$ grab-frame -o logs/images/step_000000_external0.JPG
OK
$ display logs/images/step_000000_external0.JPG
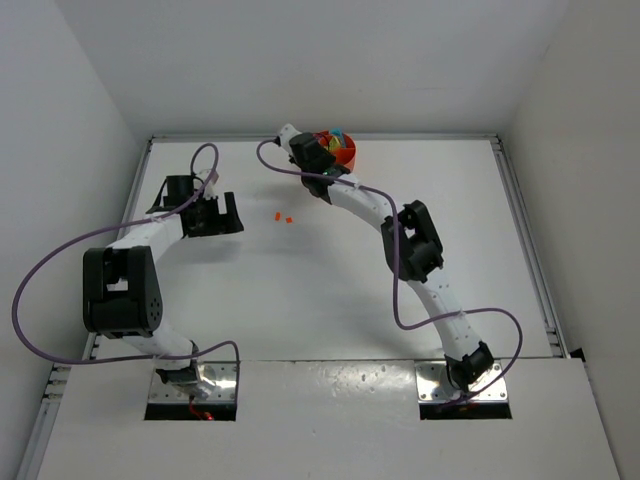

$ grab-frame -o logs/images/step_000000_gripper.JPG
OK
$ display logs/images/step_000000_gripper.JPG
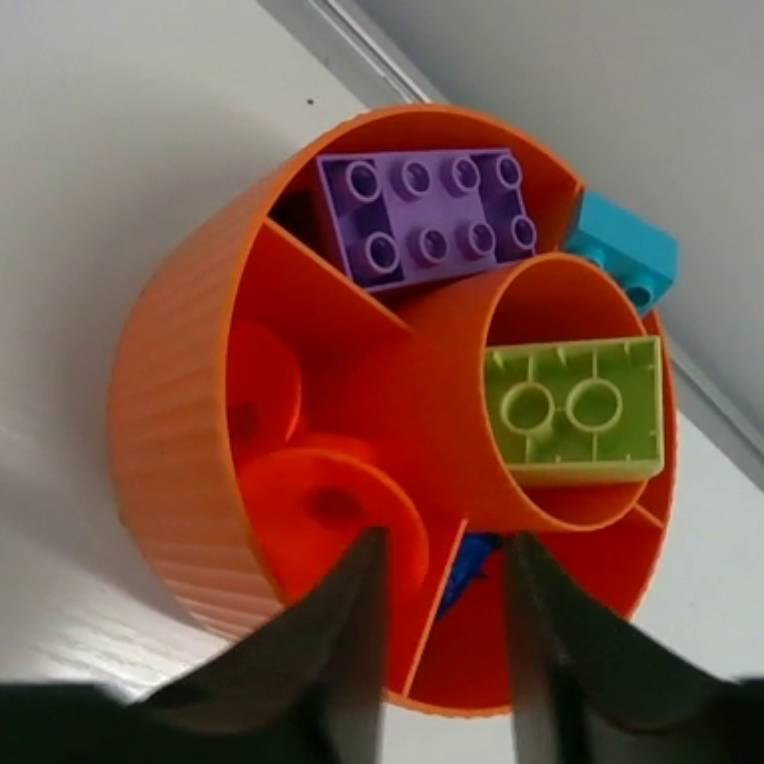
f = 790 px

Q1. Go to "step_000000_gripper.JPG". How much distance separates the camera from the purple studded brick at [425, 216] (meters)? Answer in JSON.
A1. {"result_m": 0.19}

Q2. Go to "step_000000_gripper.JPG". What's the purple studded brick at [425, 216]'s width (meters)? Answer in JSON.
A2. {"result_m": 0.03}

